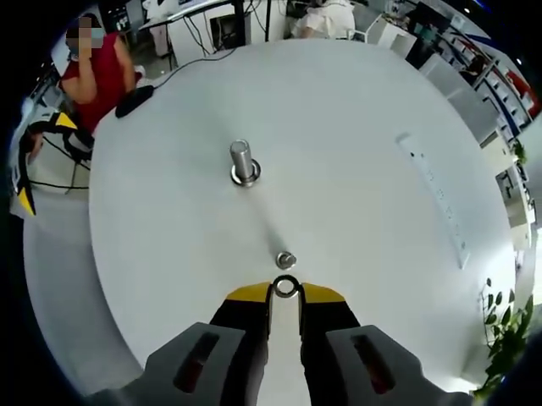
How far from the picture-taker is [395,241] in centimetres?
21.0

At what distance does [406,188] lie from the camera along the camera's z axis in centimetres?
23.6

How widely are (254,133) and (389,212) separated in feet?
0.743

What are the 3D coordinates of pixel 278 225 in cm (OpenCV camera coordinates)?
(0.1, 2.2, 20.9)

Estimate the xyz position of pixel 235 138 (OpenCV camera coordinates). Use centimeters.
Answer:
(-6.1, -9.9, 24.2)

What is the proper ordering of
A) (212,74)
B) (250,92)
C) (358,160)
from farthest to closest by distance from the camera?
(212,74), (250,92), (358,160)

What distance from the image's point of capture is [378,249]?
0.676 ft

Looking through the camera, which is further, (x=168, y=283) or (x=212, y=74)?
(x=212, y=74)

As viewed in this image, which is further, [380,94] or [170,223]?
[380,94]

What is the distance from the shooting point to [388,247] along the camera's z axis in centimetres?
20.8

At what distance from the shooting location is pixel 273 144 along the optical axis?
242 mm

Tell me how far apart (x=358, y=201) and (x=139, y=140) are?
1.236 ft

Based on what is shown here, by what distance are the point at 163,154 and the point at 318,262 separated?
27.2cm

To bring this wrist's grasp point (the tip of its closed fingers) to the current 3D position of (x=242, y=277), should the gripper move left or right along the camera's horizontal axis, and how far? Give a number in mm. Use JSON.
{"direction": "left", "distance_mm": 43}

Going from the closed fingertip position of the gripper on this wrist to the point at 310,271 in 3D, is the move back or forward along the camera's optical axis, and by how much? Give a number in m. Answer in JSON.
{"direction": "forward", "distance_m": 0.070}

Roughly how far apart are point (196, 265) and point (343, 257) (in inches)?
6.92

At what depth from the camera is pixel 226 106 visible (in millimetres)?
262

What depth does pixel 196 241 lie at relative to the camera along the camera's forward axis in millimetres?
198

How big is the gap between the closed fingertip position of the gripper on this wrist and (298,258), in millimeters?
77

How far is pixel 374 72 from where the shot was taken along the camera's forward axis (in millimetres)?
345

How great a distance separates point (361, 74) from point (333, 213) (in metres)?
0.394

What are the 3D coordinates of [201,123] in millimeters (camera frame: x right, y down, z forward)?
(-121, -133, 249)

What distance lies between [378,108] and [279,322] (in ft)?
1.341

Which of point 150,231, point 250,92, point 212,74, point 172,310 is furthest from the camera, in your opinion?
point 212,74

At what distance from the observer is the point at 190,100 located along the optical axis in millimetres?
268

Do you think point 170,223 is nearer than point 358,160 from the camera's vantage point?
Yes

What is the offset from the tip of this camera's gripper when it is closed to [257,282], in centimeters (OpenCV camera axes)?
(-2.7, 2.4, 6.3)
